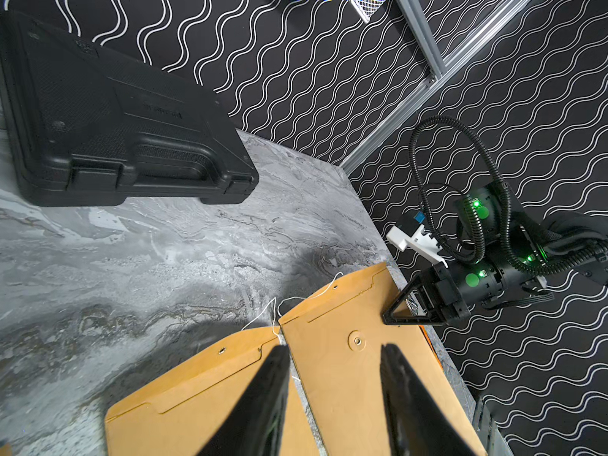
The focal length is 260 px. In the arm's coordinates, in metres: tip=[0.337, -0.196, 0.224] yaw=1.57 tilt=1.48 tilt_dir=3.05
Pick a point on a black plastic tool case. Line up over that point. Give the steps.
Black plastic tool case: pixel (119, 130)
Spot straight below the gripper: below the picture
Gap right in the picture ≈ -0.166 m
Gap up in the picture ≈ 0.200 m
Picture right, in the arm's axes = (cos(yaw), sin(yaw)) = (cos(1.57), sin(1.57)) = (0.001, 1.000)
Picture up, in the arm's axes = (-sin(yaw), cos(yaw)) = (-1.000, 0.001)
Move = gap right * picture right + gap up * picture up = -0.166 * (0.001, 1.000) + 0.200 * (-1.000, 0.001) = (-0.200, -0.166) m
Target = tip + move = (0.337, -0.196) + (-0.200, -0.166) = (0.137, -0.362) m
Distance to move = sqrt((-0.200)^2 + (-0.166)^2) = 0.260 m
Lined up before moving (within 0.02 m)? 0.260 >= 0.02, so no
